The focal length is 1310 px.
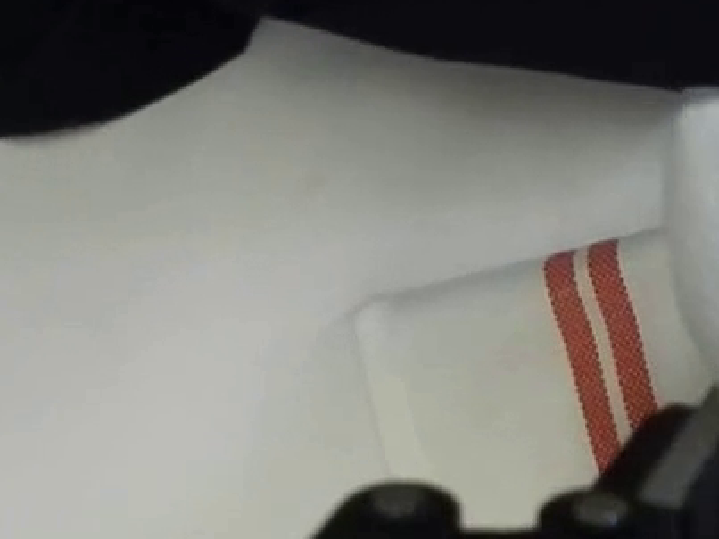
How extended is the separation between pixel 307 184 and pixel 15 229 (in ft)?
0.403

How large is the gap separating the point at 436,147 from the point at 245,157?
0.072m

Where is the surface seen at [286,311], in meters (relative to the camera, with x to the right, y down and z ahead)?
(-0.025, 0.015, 0.467)

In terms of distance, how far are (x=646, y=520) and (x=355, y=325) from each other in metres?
0.334

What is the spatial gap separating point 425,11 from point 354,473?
0.600 feet

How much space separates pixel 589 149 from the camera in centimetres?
41.7

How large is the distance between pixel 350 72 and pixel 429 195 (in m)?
0.050

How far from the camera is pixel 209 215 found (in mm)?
478

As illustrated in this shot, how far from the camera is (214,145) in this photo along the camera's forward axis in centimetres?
47.4

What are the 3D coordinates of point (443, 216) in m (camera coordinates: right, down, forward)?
(0.029, -0.018, 0.440)

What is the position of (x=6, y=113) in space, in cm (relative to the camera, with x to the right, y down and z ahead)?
(-12.5, -5.6, 49.4)

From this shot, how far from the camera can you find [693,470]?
5.34 inches

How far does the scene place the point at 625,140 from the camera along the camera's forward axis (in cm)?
41.2

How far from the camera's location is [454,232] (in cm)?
43.9

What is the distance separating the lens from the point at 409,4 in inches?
13.52

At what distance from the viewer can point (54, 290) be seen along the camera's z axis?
19.99 inches

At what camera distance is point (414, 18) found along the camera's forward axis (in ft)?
1.120
